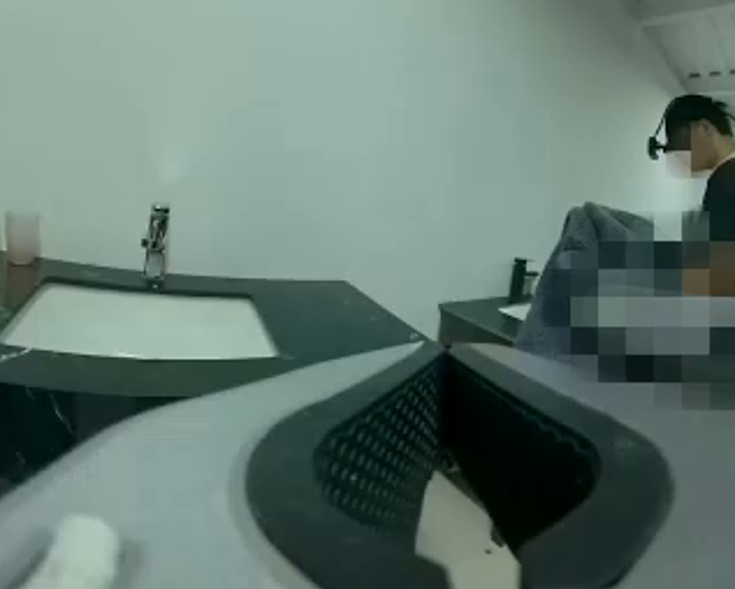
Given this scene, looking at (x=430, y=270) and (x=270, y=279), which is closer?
(x=270, y=279)

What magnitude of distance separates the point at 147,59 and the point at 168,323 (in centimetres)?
57.4

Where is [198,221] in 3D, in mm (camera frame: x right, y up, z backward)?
(-408, 155, -816)

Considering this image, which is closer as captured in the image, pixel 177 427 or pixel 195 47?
pixel 177 427

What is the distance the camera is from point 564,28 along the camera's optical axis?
3.872 feet

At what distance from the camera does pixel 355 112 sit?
89.4cm

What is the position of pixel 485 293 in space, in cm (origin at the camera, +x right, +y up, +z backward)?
(46.0, -1.0, -135.3)

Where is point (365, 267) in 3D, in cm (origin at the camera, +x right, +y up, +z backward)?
(-0.8, 7.8, -106.3)

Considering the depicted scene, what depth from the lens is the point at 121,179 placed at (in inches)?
27.78

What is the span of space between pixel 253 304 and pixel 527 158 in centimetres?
118.2

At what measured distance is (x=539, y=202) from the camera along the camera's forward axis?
138.1 centimetres

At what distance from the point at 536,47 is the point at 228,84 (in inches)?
50.43

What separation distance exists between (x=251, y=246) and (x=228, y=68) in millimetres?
445

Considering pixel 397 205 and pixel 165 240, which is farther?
pixel 397 205

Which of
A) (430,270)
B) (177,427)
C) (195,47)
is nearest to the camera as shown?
(177,427)

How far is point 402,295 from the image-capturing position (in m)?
1.157

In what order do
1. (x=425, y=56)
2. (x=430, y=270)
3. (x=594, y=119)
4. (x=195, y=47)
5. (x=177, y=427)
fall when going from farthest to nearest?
(x=594, y=119) → (x=430, y=270) → (x=425, y=56) → (x=195, y=47) → (x=177, y=427)

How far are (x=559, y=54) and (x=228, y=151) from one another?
4.994 feet

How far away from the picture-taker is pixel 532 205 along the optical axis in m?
1.360

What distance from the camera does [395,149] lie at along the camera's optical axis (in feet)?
3.235

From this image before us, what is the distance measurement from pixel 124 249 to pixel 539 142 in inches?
59.30

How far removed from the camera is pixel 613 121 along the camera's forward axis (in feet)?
5.160

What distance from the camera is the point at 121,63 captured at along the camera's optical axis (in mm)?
610
